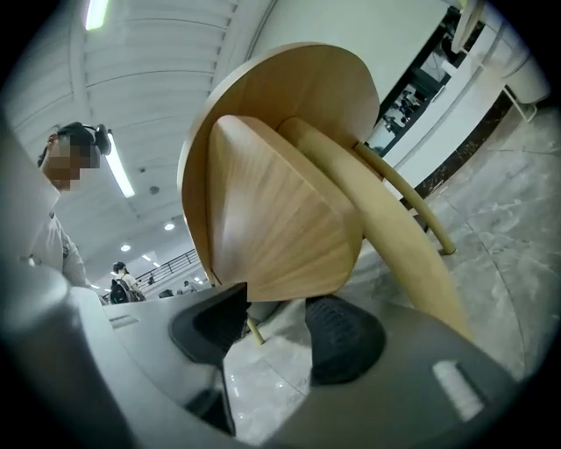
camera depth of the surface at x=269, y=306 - 3.0 feet
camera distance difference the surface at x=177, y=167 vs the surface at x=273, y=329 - 5.3 feet
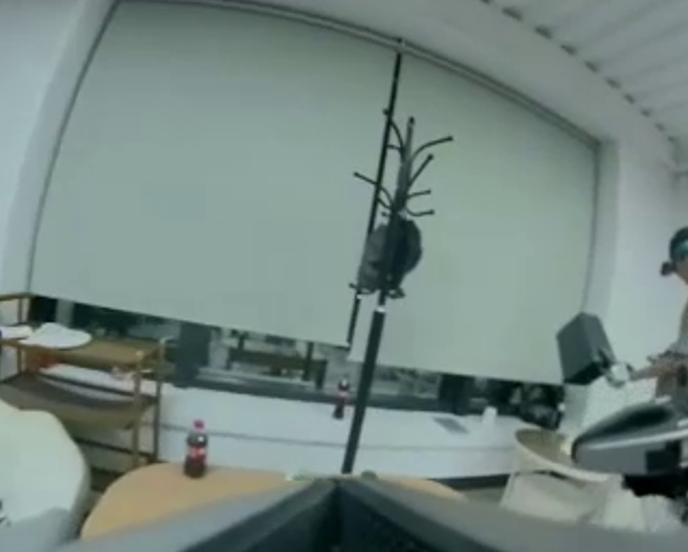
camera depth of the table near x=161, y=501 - 1.9 feet
